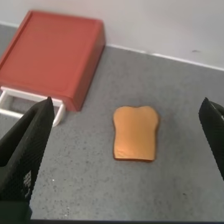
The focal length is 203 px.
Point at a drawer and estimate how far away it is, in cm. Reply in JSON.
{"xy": [50, 56], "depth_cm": 44.6}
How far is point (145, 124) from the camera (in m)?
0.417
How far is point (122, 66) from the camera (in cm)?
50.9
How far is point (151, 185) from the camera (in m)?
0.391
